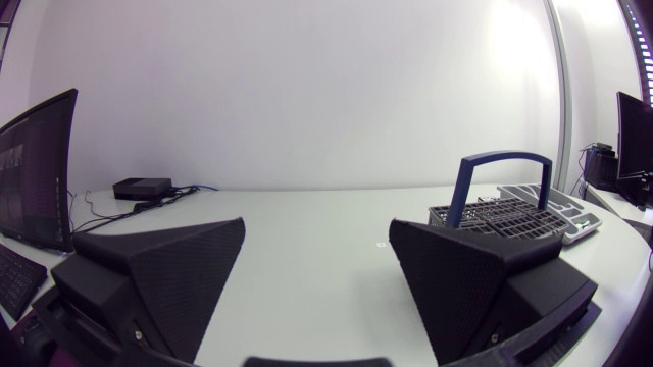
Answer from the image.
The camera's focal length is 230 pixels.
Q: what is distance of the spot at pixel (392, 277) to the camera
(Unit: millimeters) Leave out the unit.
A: 333
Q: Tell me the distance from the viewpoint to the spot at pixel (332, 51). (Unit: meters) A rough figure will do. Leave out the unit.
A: 0.71
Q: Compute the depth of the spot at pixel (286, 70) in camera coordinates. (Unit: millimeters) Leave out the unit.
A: 722
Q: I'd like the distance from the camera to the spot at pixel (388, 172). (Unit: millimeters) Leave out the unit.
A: 814
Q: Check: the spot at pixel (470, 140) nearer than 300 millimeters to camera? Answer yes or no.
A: no
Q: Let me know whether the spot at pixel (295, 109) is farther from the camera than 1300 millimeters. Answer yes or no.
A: no
